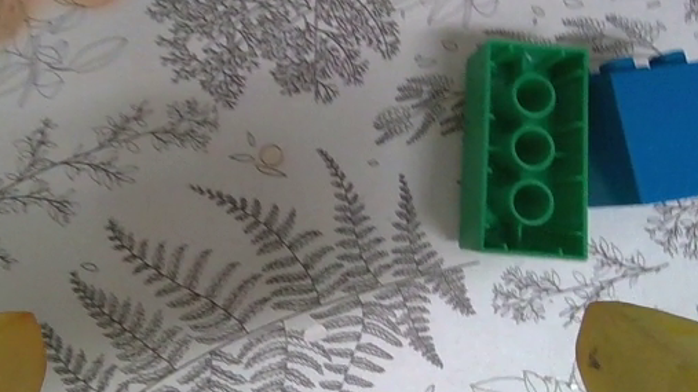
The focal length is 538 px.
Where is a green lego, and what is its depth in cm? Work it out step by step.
Location: (524, 149)
Edge pixels: (523, 253), (531, 43)
Size in the image = sqrt((531 - 523)^2 + (253 - 43)^2) = 210 px
Actual size: about 6.4 cm
Distance from the camera = focal length * actual size / size in the image = 538 * 6.4 / 210 = 16.4 cm
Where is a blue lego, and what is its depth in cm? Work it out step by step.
Location: (660, 130)
Edge pixels: (654, 59), (663, 201)
Size in the image = sqrt((663 - 654)^2 + (201 - 59)^2) = 142 px
Actual size: about 4.2 cm
Distance from the camera = focal length * actual size / size in the image = 538 * 4.2 / 142 = 15.9 cm
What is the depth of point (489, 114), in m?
0.157
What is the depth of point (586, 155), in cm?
15.6
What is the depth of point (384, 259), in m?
0.173
